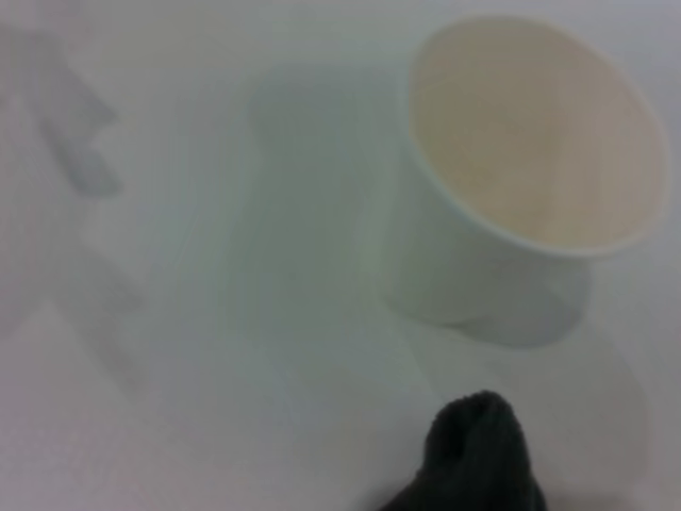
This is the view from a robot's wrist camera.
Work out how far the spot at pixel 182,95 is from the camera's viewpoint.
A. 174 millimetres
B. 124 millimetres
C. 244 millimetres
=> C
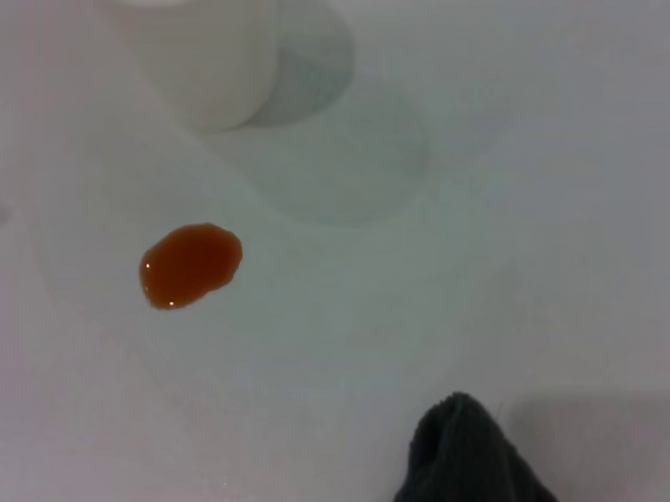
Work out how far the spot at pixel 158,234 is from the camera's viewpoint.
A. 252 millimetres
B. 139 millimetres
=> A
